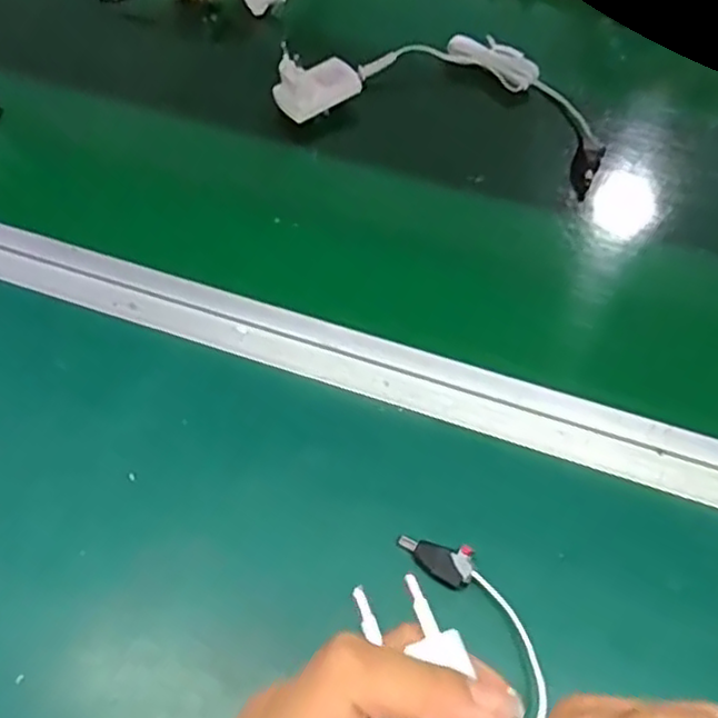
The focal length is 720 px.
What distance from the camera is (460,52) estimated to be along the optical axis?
1.883 ft

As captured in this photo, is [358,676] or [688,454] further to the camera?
[688,454]

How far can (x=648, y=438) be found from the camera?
0.402m

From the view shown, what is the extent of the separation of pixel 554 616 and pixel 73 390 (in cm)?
29.6

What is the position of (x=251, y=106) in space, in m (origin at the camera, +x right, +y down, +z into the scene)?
(-0.106, -0.249, 0.711)

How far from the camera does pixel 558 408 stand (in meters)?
0.408

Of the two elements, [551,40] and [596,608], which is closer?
[596,608]

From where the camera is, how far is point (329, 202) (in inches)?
23.16

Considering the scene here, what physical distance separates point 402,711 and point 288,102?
0.460 metres

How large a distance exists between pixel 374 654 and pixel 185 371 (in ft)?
0.914

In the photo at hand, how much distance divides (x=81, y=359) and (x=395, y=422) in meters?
0.194

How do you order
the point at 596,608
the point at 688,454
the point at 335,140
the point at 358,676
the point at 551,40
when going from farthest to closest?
the point at 551,40, the point at 335,140, the point at 688,454, the point at 596,608, the point at 358,676

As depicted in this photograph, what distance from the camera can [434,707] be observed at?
171 mm

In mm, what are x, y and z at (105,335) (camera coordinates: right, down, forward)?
(-155, -15, 441)

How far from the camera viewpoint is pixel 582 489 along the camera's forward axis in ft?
1.262

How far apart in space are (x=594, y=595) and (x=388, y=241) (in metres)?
0.346

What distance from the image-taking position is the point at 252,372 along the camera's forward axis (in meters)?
0.416

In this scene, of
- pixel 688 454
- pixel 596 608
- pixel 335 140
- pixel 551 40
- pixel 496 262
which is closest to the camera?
pixel 596 608

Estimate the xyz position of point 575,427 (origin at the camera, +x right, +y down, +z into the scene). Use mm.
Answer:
(121, 38, 404)

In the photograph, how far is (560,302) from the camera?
2.087 feet

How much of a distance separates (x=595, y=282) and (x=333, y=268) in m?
0.230

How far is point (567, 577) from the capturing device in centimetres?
36.3

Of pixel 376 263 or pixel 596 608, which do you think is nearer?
pixel 596 608
